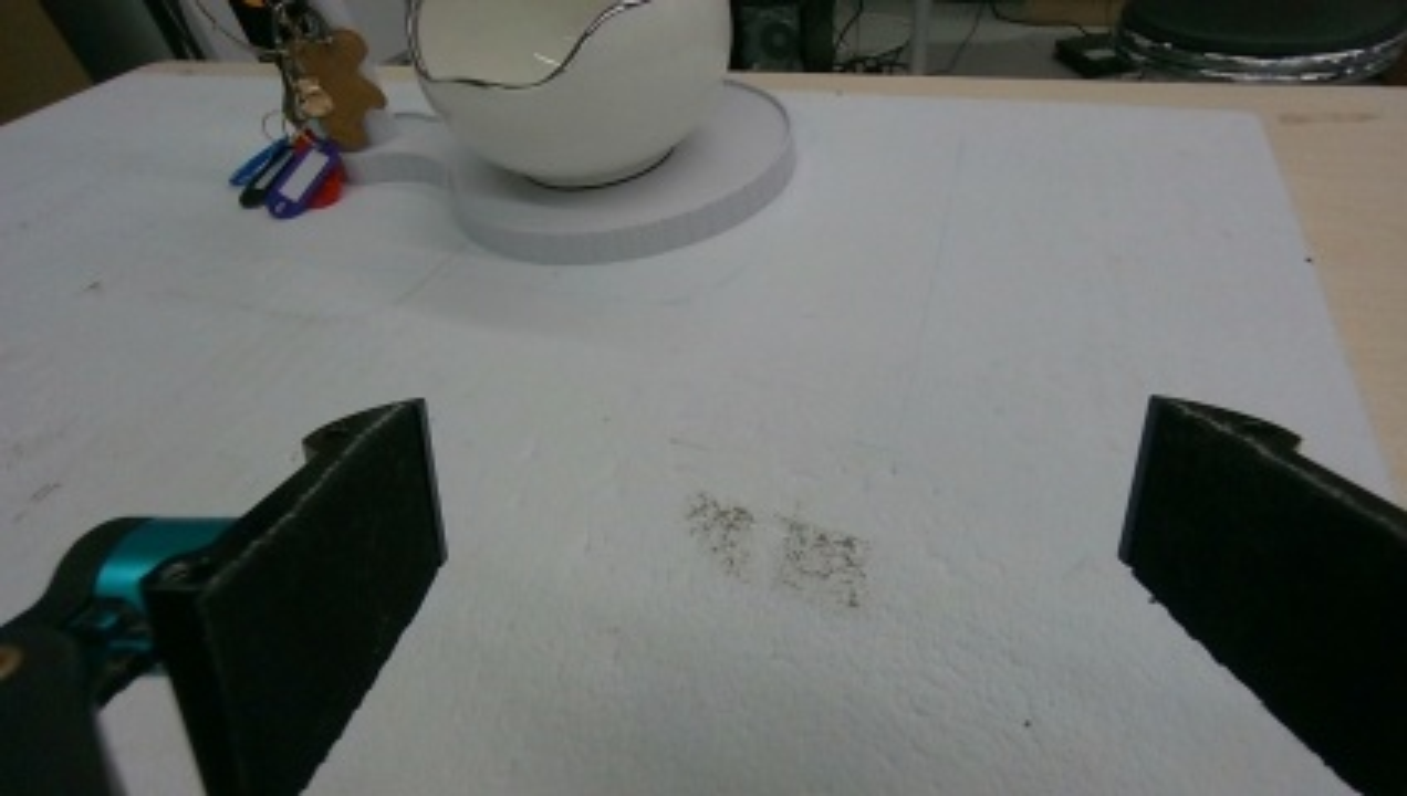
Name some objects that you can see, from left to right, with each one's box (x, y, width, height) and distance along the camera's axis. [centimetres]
- blue key tag: [265, 139, 73, 80]; 36.3 cm
- brown bear keychain: [295, 30, 93, 123]; 35.1 cm
- red key tag: [309, 163, 36, 46]; 36.7 cm
- round white board: [345, 83, 451, 182]; 32.6 cm
- white ceramic bowl: [408, 0, 322, 186]; 26.1 cm

